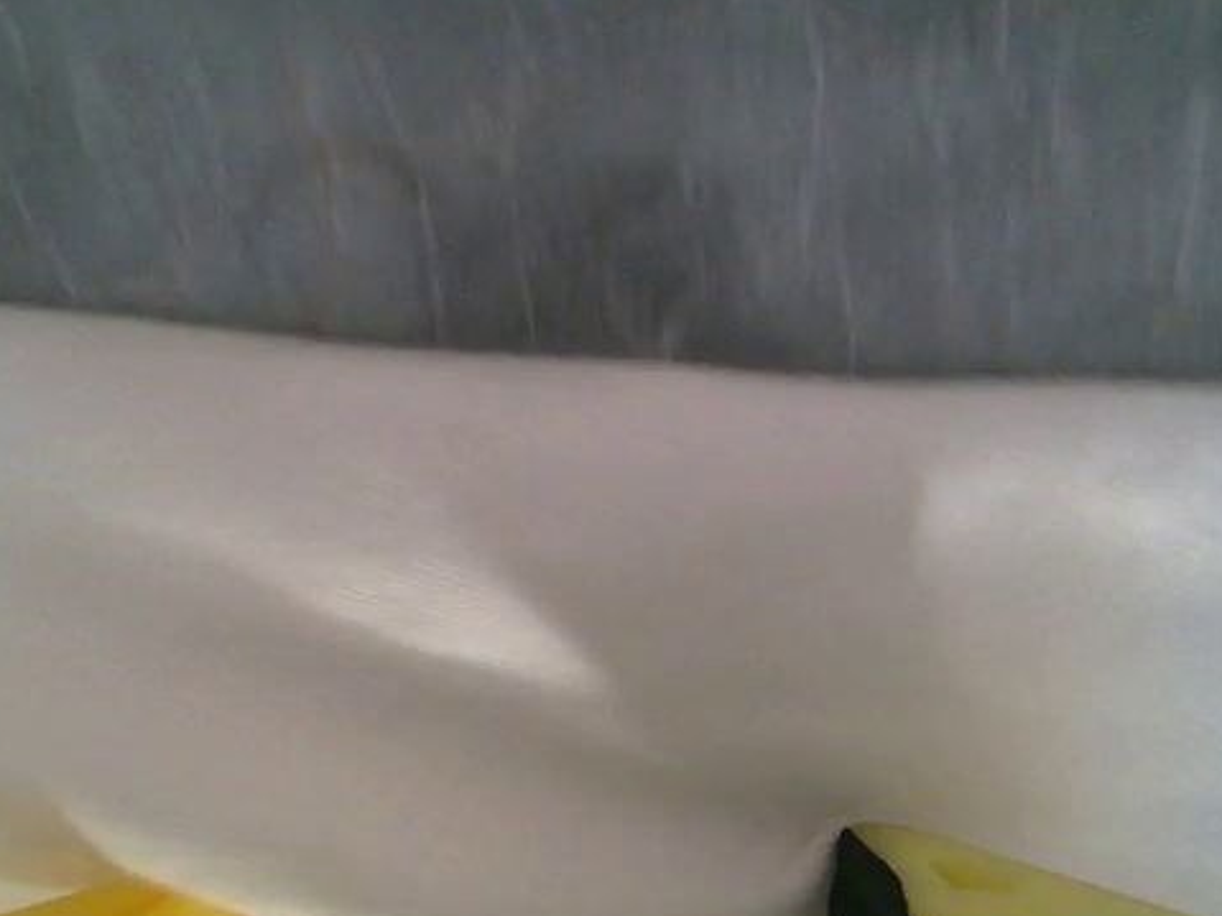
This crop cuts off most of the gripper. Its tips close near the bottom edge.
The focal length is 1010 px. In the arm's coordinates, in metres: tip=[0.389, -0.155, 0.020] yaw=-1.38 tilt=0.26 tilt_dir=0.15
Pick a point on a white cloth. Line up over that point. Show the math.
White cloth: pixel (542, 659)
Where the gripper would land: (541, 867)
Offset right in the picture ≈ 0.000 m
Offset up in the picture ≈ 0.020 m
Picture right, in the arm's axes = (cos(yaw), sin(yaw)) = (cos(-1.38), sin(-1.38)) = (0.190, -0.982)
Picture up, in the arm's axes = (-sin(yaw), cos(yaw)) = (0.982, 0.190)
Move = offset right * picture right + offset up * picture up = 0.000 * (0.190, -0.982) + 0.020 * (0.982, 0.190) = (0.020, 0.004) m
New position = tip + move = (0.389, -0.155) + (0.020, 0.004) = (0.409, -0.151) m
Distance to move = sqrt(0.020^2 + 0.004^2) = 0.02040 m
Lined up before the move (within 0.02 m)? 0.02040 >= 0.02, so no
